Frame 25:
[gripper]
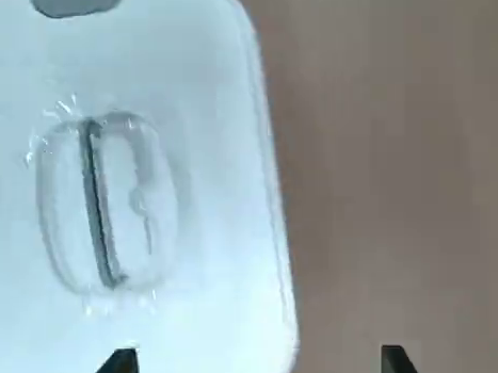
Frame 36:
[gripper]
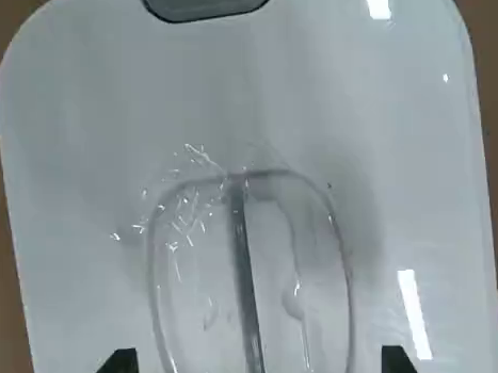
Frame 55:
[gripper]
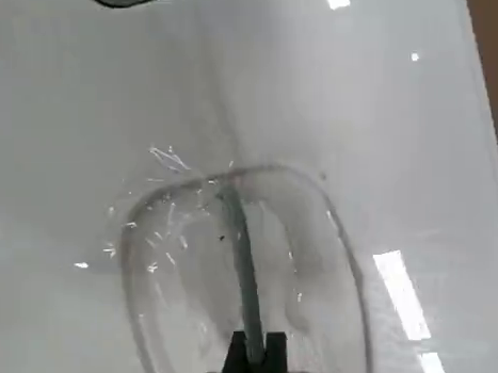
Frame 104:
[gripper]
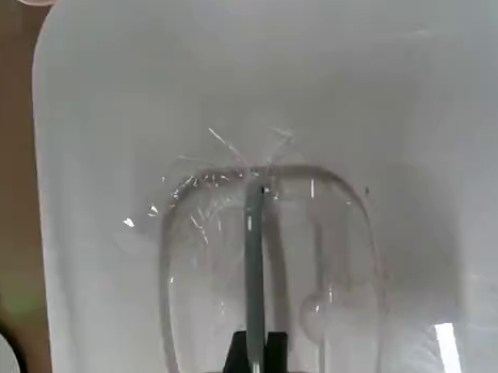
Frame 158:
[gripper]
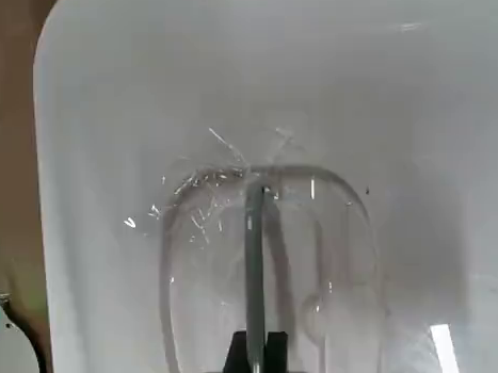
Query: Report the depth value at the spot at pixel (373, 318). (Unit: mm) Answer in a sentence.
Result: The camera sees the spot at pixel (373, 318) at a depth of 181 millimeters.
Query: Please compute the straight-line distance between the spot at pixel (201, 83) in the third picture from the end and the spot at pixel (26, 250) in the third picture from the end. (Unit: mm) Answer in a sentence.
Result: The direct distance between the spot at pixel (201, 83) in the third picture from the end and the spot at pixel (26, 250) in the third picture from the end works out to 100 millimeters.
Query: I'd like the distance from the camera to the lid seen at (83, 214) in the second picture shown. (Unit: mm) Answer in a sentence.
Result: The lid seen at (83, 214) in the second picture shown is at a depth of 204 millimeters.
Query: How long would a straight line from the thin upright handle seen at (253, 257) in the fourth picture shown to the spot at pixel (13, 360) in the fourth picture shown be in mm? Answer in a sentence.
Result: Between the thin upright handle seen at (253, 257) in the fourth picture shown and the spot at pixel (13, 360) in the fourth picture shown, the distance is 544 millimeters.
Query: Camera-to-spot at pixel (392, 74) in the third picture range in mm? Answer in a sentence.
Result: The distance between the lens and the spot at pixel (392, 74) in the third picture is 159 millimeters.
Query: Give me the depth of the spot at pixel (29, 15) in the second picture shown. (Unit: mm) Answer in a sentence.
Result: The photo places the spot at pixel (29, 15) in the second picture shown at a depth of 208 millimeters.
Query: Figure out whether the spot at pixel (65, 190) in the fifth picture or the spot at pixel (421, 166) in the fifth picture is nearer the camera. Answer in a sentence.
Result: Between the spot at pixel (65, 190) in the fifth picture and the spot at pixel (421, 166) in the fifth picture, the nearer to the camera turns out to be the spot at pixel (421, 166) in the fifth picture.
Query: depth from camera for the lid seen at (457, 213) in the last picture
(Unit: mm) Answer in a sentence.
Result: The photo places the lid seen at (457, 213) in the last picture at a depth of 173 millimeters.
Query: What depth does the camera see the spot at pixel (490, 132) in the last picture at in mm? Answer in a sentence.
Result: By my estimate, the spot at pixel (490, 132) in the last picture is 168 millimeters from the camera.
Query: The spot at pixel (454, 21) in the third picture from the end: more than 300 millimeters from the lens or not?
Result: No
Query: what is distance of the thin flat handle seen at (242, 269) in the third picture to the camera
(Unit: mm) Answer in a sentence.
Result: The z-distance from the camera to the thin flat handle seen at (242, 269) in the third picture is 168 millimeters.
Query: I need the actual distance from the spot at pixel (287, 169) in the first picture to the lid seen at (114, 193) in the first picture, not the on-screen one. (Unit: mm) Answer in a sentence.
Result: The Euclidean distance from the spot at pixel (287, 169) in the first picture to the lid seen at (114, 193) in the first picture measures 120 millimeters.
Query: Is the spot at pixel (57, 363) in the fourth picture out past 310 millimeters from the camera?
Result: No
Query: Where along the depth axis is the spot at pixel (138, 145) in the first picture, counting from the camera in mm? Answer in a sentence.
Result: The estimated depth of the spot at pixel (138, 145) in the first picture from the camera is 293 millimeters.
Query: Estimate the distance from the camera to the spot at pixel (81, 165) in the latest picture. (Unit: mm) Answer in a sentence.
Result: The photo places the spot at pixel (81, 165) in the latest picture at a depth of 219 millimeters.
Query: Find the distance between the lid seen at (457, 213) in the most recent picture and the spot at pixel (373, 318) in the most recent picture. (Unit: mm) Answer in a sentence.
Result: The distance separating the lid seen at (457, 213) in the most recent picture and the spot at pixel (373, 318) in the most recent picture is roughly 60 millimeters.
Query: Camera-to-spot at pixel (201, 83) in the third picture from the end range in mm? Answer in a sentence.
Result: The distance between the lens and the spot at pixel (201, 83) in the third picture from the end is 167 millimeters.
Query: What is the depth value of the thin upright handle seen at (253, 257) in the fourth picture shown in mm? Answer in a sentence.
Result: The camera sees the thin upright handle seen at (253, 257) in the fourth picture shown at a depth of 172 millimeters.
